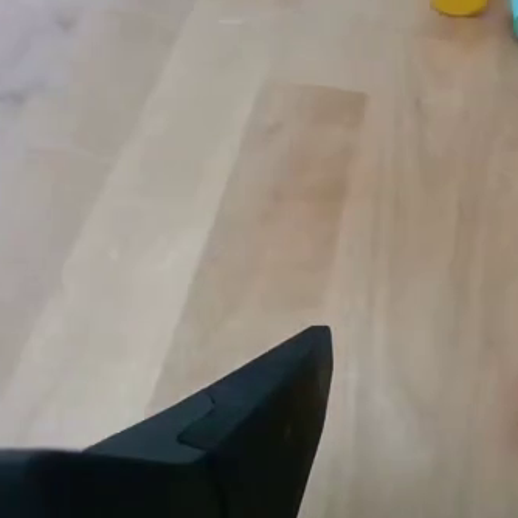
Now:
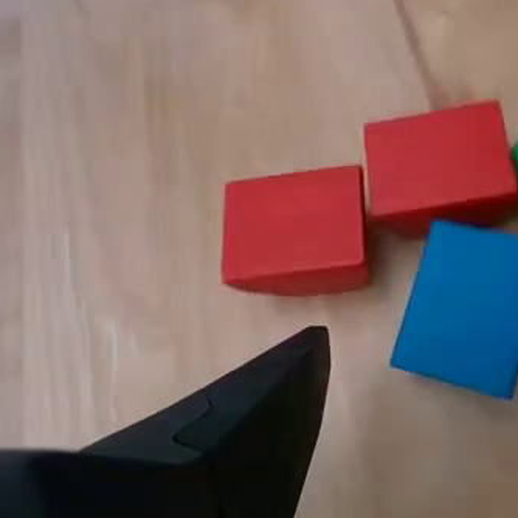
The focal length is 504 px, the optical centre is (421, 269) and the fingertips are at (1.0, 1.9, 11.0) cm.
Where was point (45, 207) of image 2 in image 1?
[351, 271]
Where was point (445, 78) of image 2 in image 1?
out of view
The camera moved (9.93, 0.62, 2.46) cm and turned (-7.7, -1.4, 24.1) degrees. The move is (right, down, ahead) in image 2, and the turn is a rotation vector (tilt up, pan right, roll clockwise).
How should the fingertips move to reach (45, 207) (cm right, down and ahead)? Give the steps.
Match in image 1: (351, 271)
Lens distortion: small
Corrected for the turn = (351, 271) rotated by (7.7, 1.4, -24.1) degrees = (356, 231)
Shift in x = 356 - 45 = 311 px
Pixels from centre = 356 - 421 = -65 px
Depth = (focal length * move right - pixels from centre * move ahead) / shift = (504 * 9.93 - (-65) * 2.46) / 311 = (5004.72 - (-159.9)) / 311 = 5164.62 / 311 = 16.6 cm
Right of the camera ~ -12.6 cm
Down from the camera ~ -2.1 cm
From the fingertips = (right, down, depth) - fingertips = (-12.6, -2.1, 16.6) - (1.0, 1.9, 11.0) = (-13.6, -4.0, 5.6) cm
Between the fingers? no
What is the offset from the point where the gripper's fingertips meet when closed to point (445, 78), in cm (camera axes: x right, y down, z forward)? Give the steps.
Match in image 1: out of view, so can't triangulate
Estimated depth ~ 16.3 cm
Right of the camera = (x - centre x) * depth / focal length = (445 - 421) * 16.3 / 504 = 0.8 cm
Down from the camera = (y - centre y) * depth / focal length = (78 - 269) * 16.3 / 504 = -6.2 cm
From the fingertips = (right, down, depth) - fingertips = (0.8, -6.2, 16.3) - (1.0, 1.9, 11.0) = (-0.2, -8.1, 5.3) cm
Between the fingers? no
